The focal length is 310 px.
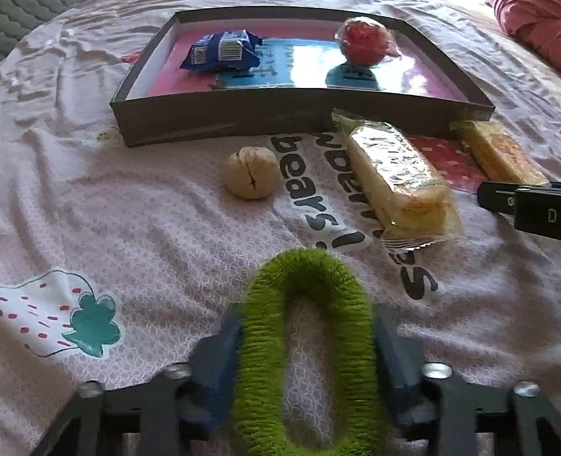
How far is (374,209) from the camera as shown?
0.157m

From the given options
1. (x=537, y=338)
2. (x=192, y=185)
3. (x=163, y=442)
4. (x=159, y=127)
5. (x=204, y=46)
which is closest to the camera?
(x=163, y=442)

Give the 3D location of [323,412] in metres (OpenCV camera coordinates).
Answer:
(0.014, 0.066, 0.097)

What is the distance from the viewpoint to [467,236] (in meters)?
0.150

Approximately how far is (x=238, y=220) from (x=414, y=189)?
0.090 m

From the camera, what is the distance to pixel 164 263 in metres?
0.140

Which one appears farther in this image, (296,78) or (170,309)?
(296,78)

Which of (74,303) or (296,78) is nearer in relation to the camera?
(74,303)

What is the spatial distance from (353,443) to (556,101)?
0.552 metres

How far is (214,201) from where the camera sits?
0.168 metres

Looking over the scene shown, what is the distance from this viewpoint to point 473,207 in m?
0.167

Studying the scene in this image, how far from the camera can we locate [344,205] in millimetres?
171

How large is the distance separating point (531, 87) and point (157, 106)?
51.0cm

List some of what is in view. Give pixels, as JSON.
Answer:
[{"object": "green ring", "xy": [308, 369]}]

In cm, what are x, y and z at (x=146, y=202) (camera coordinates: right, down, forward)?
(-7.7, -1.5, 16.6)

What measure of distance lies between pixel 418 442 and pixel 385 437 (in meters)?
0.016

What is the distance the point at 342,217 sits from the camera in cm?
16.2

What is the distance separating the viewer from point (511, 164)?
0.162 meters
